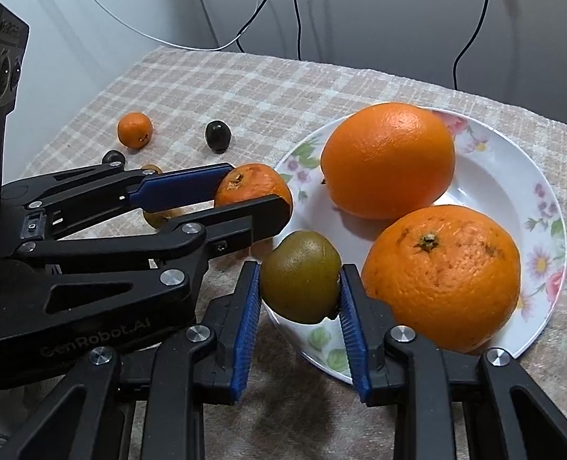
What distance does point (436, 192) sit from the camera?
6.16 inches

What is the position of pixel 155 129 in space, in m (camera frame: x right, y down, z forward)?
(-0.137, -0.103, 0.311)

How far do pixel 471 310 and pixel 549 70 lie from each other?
38.8cm

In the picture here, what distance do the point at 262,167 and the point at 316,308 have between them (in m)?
0.074

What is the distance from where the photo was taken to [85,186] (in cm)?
13.2

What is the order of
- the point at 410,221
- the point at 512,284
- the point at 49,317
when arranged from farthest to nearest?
the point at 410,221 → the point at 512,284 → the point at 49,317

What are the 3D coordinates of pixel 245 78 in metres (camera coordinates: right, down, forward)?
(-0.042, -0.161, 0.319)

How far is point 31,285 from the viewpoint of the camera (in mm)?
72

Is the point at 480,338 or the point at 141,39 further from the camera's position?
the point at 141,39

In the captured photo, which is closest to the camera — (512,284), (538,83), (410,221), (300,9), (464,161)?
(512,284)

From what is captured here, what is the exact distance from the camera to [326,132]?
20.5 centimetres

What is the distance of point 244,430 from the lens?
0.147 m

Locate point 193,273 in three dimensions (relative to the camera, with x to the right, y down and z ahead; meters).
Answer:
(-0.027, 0.013, 0.094)

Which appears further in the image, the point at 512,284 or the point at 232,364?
the point at 512,284

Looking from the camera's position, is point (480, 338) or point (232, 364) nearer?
point (232, 364)

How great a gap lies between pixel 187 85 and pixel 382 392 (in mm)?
372

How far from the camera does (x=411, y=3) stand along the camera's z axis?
31.4 cm

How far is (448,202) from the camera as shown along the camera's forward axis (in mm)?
184

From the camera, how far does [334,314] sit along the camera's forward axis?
0.117 m

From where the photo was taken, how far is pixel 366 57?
430 millimetres

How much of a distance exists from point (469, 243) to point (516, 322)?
0.059 metres

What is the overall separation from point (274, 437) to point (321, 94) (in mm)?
275

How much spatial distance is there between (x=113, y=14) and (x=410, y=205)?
0.508 m
